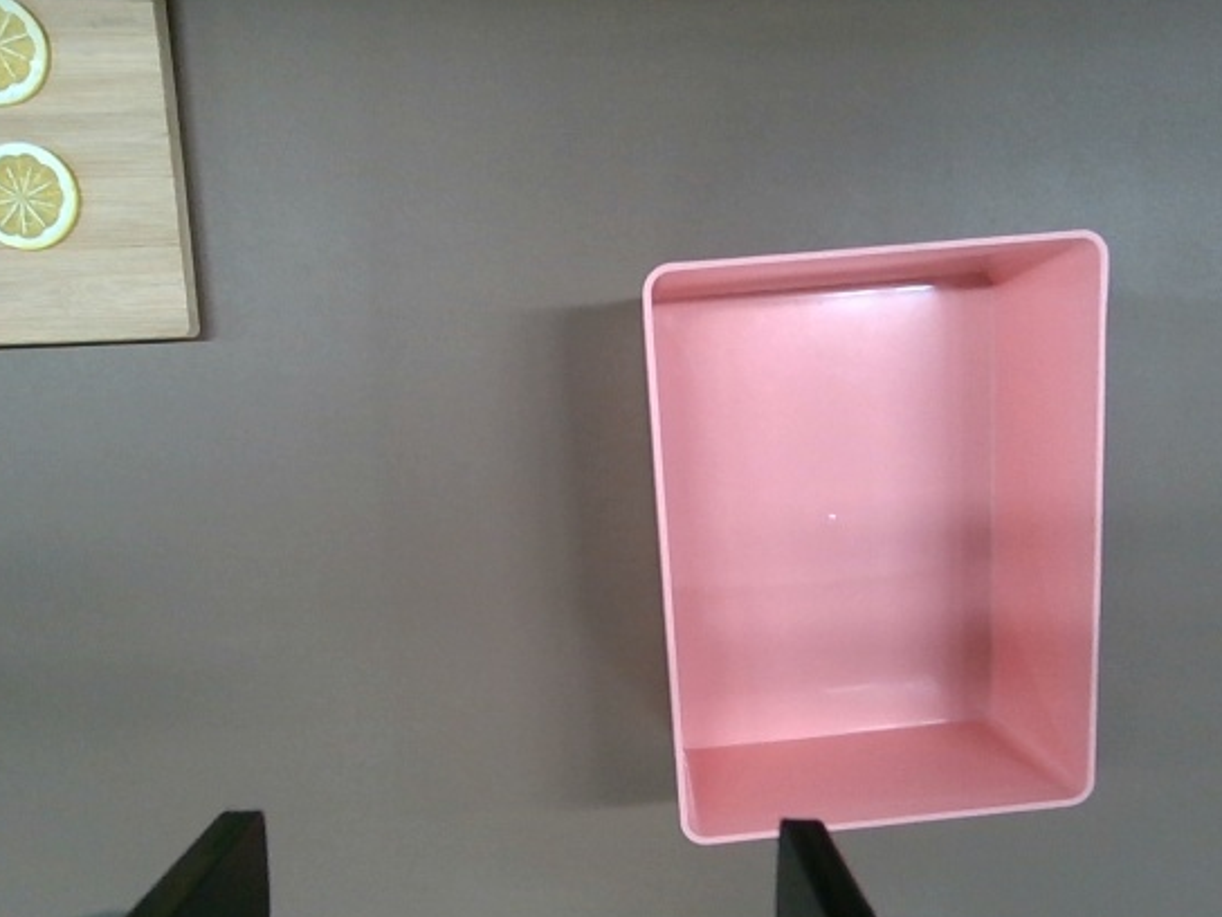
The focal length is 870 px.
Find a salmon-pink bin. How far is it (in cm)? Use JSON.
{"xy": [877, 540], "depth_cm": 56.8}
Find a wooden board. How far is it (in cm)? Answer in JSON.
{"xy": [86, 198], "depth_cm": 49.7}
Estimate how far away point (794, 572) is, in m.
0.569
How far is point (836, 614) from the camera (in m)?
0.575
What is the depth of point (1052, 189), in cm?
53.4
